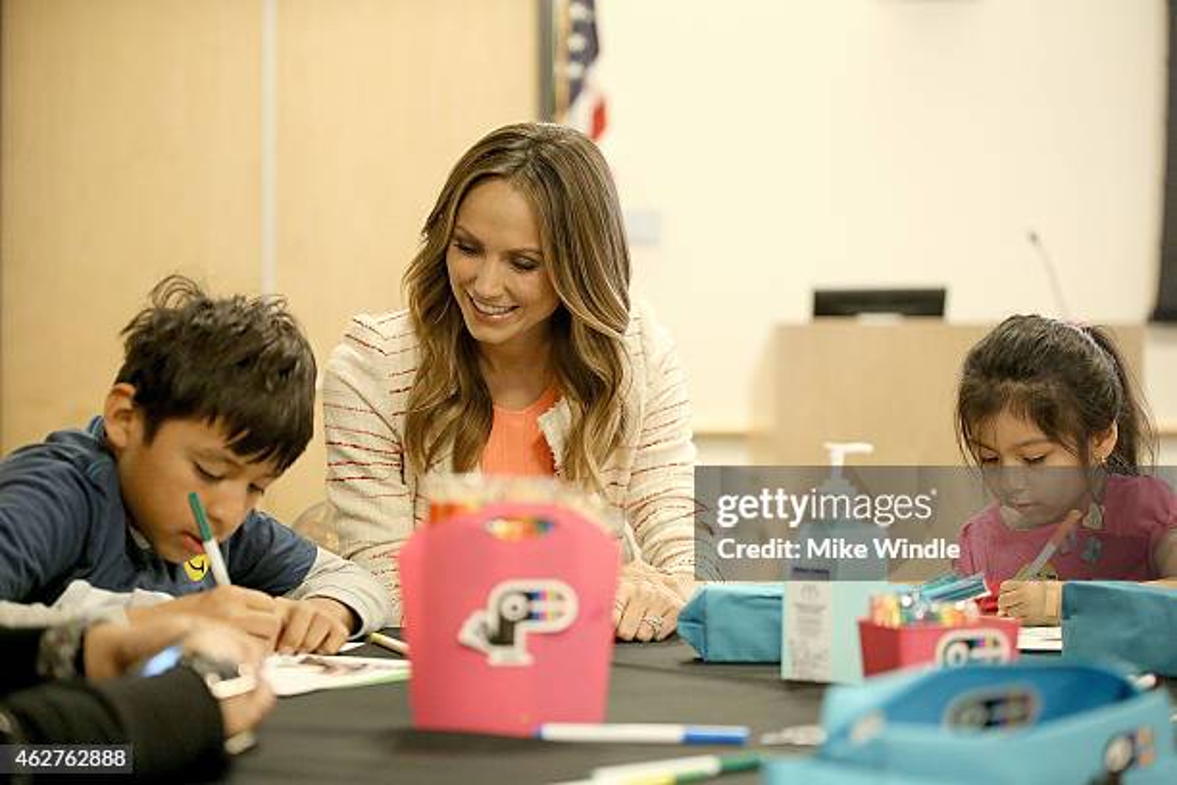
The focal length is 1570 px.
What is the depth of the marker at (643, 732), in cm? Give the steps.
Edges: (536, 732), (750, 735)
Actual size across the view ≈ 13.0 cm
Size in pixels = √((750 − 536)² + (735 − 732)²) = 214 px
Depth = focal length × actual size ÷ size in pixels = 1570 × 13.0 ÷ 214 = 95.4 cm
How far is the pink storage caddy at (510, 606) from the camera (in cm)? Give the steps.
Edges: (509, 503), (509, 736)
Actual size across the view ≈ 14.3 cm
Size in pixels = 736 − 503 = 233 px
Depth = focal length × actual size ÷ size in pixels = 1570 × 14.3 ÷ 233 = 96.4 cm
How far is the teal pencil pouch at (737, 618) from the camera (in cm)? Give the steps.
Edges: (677, 623), (782, 623)
Actual size across the view ≈ 8.9 cm
Size in pixels = 782 − 677 = 105 px
Depth = focal length × actual size ÷ size in pixels = 1570 × 8.9 ÷ 105 = 133.1 cm
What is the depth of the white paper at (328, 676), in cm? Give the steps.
Edges: (265, 676), (409, 676)
Actual size across the view ≈ 11.2 cm
Size in pixels = 409 − 265 = 144 px
Depth = focal length × actual size ÷ size in pixels = 1570 × 11.2 ÷ 144 = 122.1 cm
